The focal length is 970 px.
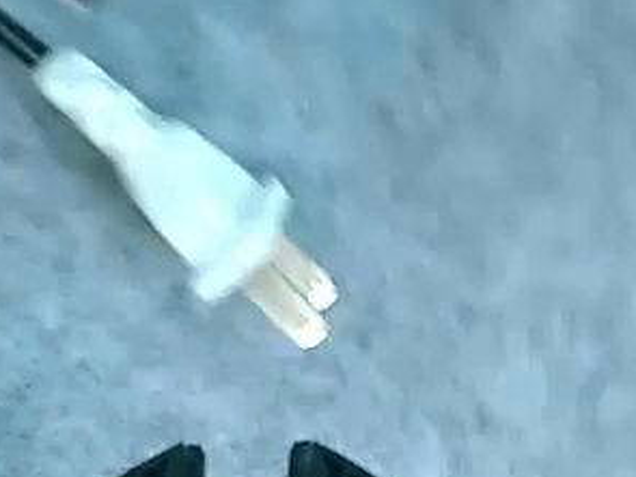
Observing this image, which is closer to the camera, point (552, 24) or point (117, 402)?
point (552, 24)

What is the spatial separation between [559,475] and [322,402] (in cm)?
4.8

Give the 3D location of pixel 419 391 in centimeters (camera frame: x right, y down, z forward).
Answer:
(1.8, 2.8, 17.6)

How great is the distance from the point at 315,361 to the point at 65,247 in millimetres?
48

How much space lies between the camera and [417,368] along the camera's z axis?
0.173 m

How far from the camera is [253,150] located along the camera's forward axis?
15.6 cm

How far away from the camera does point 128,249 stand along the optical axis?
0.165 metres

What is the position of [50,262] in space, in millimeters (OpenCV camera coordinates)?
(-46, 4, 167)

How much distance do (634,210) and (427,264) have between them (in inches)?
1.33

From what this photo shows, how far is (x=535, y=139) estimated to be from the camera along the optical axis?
153 millimetres

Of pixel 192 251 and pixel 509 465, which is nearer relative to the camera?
pixel 192 251

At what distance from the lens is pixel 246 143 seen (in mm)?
156

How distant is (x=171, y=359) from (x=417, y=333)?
4.5cm

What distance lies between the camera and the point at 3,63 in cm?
15.2

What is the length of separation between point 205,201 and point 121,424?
0.052 metres

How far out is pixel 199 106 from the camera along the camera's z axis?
0.503 feet

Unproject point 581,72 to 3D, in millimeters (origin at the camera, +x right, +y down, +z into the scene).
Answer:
(39, -25, 148)

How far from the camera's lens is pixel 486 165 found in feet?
0.510

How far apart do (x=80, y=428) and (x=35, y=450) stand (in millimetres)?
11

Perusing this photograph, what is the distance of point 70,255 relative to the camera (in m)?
0.166

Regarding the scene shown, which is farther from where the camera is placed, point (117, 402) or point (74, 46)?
point (117, 402)
